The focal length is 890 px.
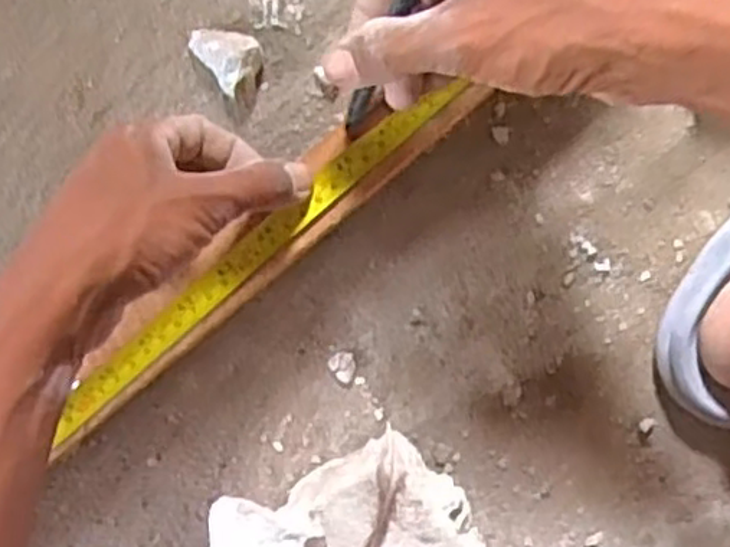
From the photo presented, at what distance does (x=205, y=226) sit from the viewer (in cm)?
37.0

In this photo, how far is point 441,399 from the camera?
49.2 centimetres

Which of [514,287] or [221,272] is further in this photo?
[514,287]

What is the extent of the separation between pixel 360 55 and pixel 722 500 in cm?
31.6

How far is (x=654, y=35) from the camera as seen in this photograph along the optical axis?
1.010 feet

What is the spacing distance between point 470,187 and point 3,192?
10.16 inches

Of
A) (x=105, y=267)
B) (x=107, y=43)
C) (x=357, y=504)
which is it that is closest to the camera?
(x=105, y=267)

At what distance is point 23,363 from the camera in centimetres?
31.2

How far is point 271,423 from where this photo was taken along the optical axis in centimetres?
49.0

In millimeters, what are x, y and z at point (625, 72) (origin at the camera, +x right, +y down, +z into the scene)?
(94, -72, 323)

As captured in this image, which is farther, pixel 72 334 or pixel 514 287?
pixel 514 287

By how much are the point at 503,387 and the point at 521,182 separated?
11.4cm

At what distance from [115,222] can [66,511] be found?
0.220 m

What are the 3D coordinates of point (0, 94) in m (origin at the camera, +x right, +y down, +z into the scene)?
(-0.201, -0.099, 0.485)

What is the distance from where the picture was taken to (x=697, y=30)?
0.301 meters

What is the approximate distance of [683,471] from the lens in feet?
1.607

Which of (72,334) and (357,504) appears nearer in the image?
(72,334)

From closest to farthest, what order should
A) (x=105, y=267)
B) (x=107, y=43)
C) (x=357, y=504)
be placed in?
(x=105, y=267) < (x=357, y=504) < (x=107, y=43)

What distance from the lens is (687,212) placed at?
1.613 feet

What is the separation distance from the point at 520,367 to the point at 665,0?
0.775 feet

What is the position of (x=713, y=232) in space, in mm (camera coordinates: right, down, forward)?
(189, -22, 486)

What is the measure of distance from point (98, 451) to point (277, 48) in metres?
0.243

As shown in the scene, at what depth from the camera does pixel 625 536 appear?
0.490 m
